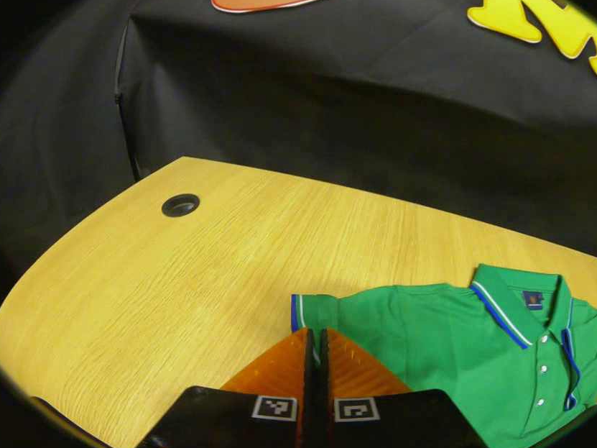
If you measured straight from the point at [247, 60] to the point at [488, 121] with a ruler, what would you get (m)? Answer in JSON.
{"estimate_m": 0.357}
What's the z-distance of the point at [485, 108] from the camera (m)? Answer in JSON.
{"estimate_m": 0.187}
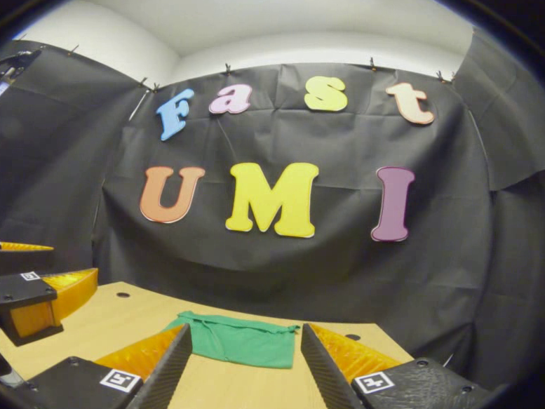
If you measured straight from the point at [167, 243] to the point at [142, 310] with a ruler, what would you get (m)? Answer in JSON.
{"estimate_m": 0.354}
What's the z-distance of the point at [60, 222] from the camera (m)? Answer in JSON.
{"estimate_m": 0.679}
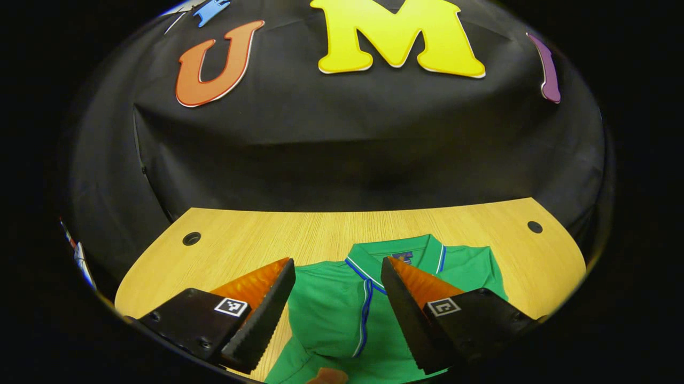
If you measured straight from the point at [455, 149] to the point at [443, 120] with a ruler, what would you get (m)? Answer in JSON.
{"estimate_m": 0.079}
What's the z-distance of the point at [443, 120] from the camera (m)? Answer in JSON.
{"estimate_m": 0.261}
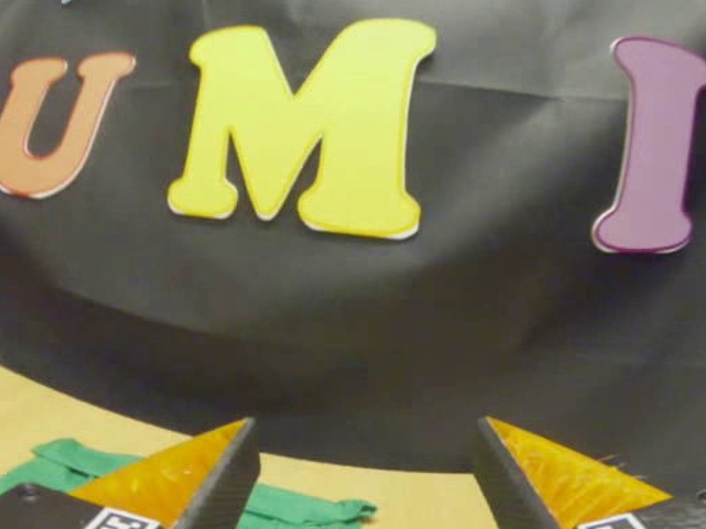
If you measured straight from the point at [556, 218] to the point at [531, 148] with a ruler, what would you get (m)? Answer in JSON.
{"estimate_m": 0.093}
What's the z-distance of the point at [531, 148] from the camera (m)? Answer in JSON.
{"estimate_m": 0.445}
